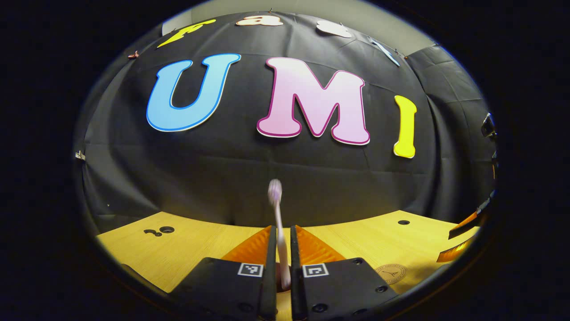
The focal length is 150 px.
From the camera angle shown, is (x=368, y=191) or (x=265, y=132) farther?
(x=368, y=191)

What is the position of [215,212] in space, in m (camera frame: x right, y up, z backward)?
(-0.224, -0.183, -0.402)

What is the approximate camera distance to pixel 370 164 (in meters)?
0.426

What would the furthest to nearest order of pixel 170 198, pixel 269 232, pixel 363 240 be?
1. pixel 170 198
2. pixel 363 240
3. pixel 269 232

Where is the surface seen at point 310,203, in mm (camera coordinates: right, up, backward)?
(83, -144, -425)

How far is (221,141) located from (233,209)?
0.234 metres

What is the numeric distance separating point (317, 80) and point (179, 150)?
49.5 centimetres

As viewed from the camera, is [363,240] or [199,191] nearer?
[363,240]

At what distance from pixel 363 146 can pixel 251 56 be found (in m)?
0.503

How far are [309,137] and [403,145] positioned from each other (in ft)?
1.393

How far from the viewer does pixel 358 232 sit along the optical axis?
14.23 inches

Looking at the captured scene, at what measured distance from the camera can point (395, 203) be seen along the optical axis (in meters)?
0.474

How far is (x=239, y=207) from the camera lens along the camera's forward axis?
1.333ft

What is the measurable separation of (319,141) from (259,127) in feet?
0.574

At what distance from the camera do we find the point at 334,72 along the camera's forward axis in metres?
0.376

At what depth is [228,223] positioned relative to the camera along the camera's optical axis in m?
0.415

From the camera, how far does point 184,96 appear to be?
31.5cm

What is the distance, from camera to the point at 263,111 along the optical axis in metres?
0.367

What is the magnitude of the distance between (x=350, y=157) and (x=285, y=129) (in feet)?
0.727

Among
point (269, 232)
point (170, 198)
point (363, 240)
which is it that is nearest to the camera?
point (269, 232)

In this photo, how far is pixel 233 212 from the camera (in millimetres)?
408

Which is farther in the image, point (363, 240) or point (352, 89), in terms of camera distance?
point (352, 89)

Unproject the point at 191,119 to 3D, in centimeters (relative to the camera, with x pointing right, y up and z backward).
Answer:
(-27.1, 14.5, -33.4)
